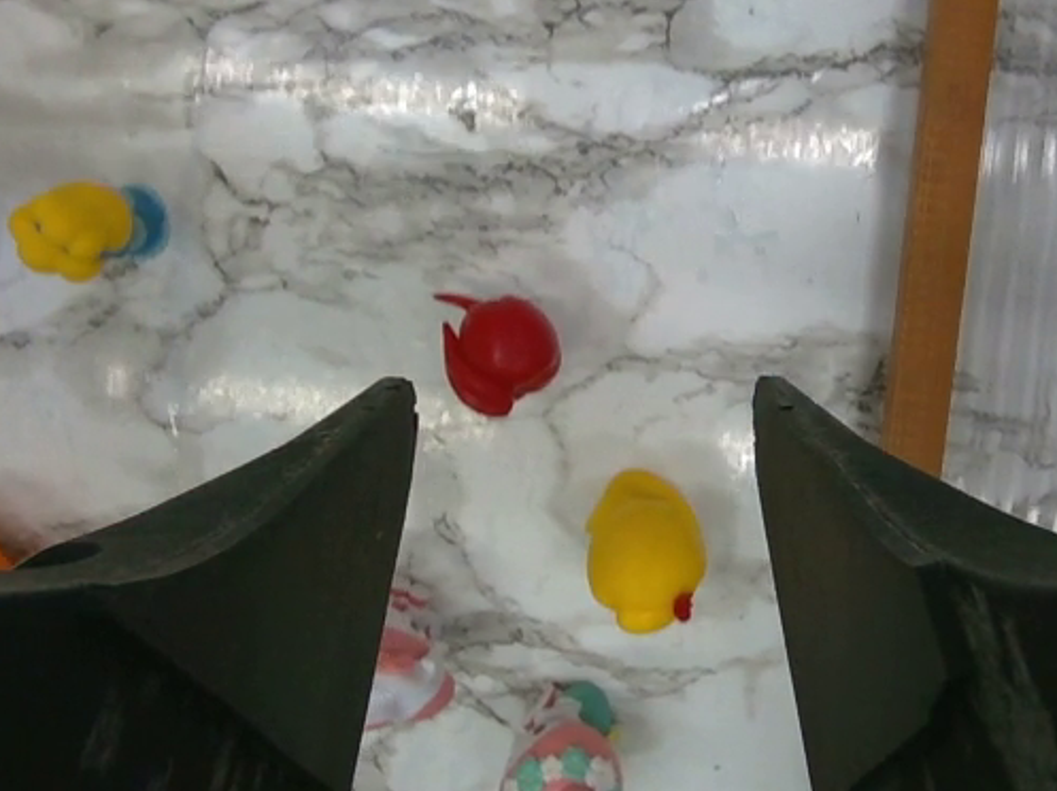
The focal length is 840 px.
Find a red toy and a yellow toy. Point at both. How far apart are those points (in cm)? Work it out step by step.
Red toy: at (505, 358), depth ≈ 25.6 cm
Yellow toy: at (645, 556), depth ≈ 26.1 cm
Gap in the image plane ≈ 7.6 cm
Depth gap = 26.1 - 25.6 = 0.5 cm
Straight-line distance = √(gap in the image plane² + depth gap²) = √(7.6² + 0.5²) = 7.6 cm
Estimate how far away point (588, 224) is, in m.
0.299
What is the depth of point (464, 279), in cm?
30.2
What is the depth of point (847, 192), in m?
0.297
